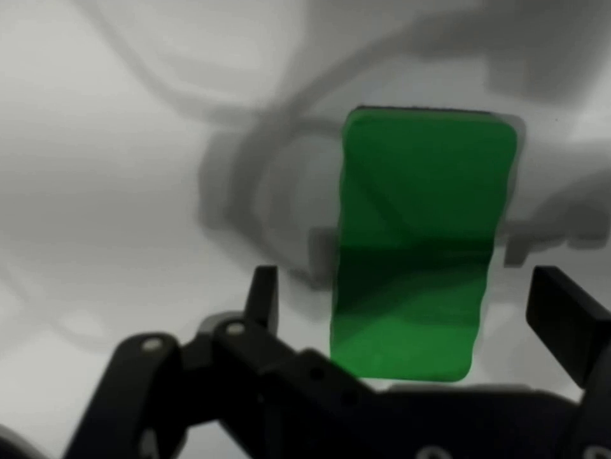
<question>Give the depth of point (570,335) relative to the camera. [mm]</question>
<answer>133</answer>
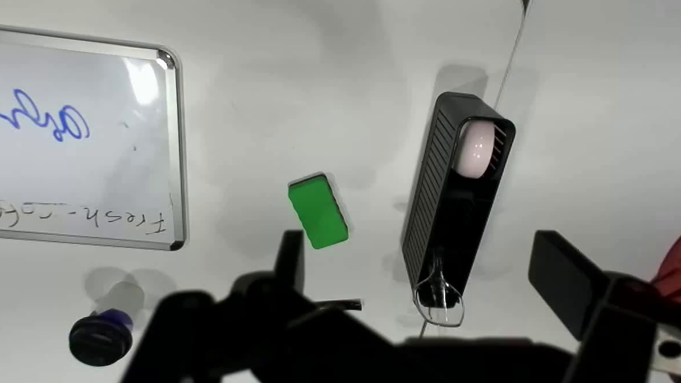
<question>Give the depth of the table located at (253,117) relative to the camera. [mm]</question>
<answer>535</answer>
